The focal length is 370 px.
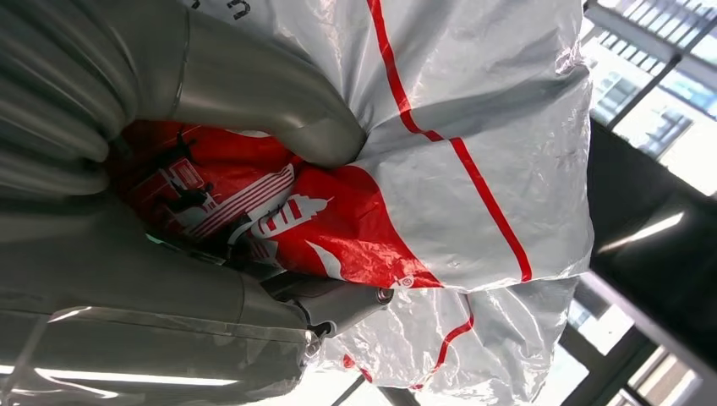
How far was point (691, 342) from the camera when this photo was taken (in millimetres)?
373

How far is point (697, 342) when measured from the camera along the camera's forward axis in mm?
372

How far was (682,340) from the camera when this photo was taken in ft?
1.232

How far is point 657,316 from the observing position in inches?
15.17
